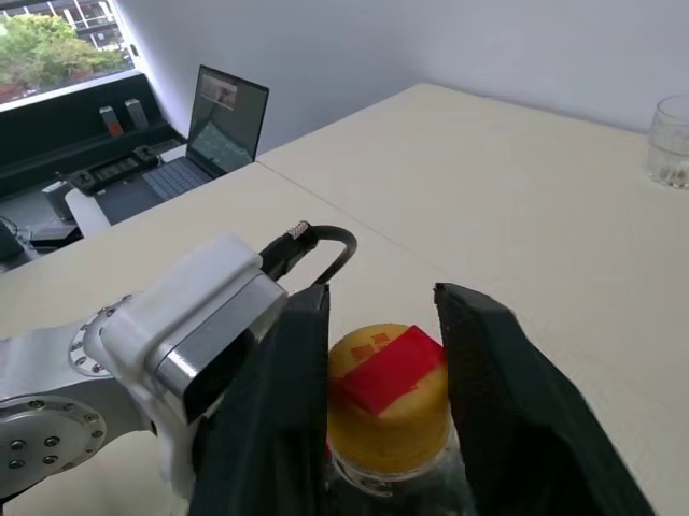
Prompt: Please tell me whether the surface at (296, 326) or the surface at (448, 191) is farther from the camera.
(A) the surface at (296, 326)
(B) the surface at (448, 191)
Response: B

Prompt: what is distance between the surface at (480, 283) and the surface at (335, 436)
(A) 2.1in
(B) 3.9in
(C) 7.3in
(D) 13.6in
Response: D

Prompt: For this image, determine the depth of the surface at (480, 283).
(A) 16.0in
(B) 27.8in
(C) 48.2in
Response: A

Prompt: what is distance of the surface at (335, 436) to the camera
(A) 3.6in
(B) 2.2in
Response: A

Prompt: Any idea how far the surface at (448, 191) is from the surface at (296, 326)?
(A) 31.3in
(B) 11.9in
(C) 19.3in
(D) 50.9in
Response: C

Prompt: How far is the surface at (224, 339) from where the picture was taken?
(A) 4.5in
(B) 2.3in
Response: A

Prompt: distance from camera to the surface at (449, 272)?
(A) 16.6in
(B) 24.6in
(C) 36.5in
Response: A

